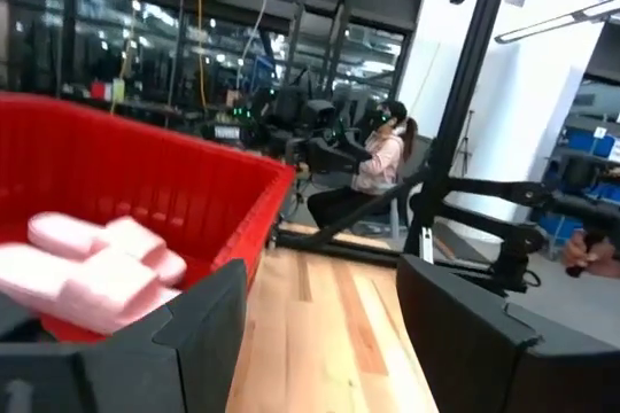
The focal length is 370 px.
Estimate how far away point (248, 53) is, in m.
4.77
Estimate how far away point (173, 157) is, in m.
0.63
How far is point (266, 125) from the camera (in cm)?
73.7
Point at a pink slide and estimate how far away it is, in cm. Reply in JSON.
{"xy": [68, 236], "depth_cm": 55.5}
